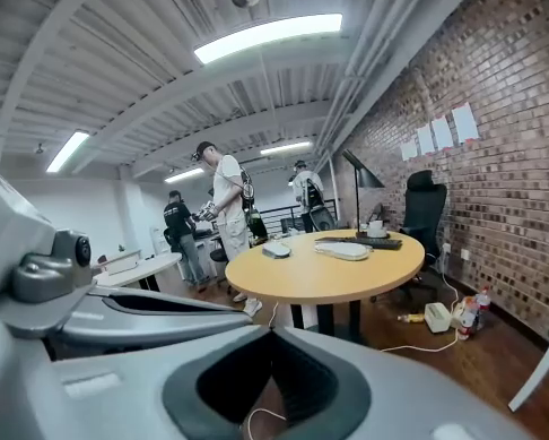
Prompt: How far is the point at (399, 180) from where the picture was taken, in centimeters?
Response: Estimated at 216.4 cm.

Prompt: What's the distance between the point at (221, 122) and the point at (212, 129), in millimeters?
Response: Somewhere around 246 mm.

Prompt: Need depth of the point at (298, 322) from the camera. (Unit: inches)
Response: The point at (298, 322) sits about 43.8 in away.

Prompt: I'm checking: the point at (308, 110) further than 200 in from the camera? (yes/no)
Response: no

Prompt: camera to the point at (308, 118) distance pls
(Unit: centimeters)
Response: I'd say 330.2 cm.

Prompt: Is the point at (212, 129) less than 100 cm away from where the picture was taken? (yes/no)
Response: no

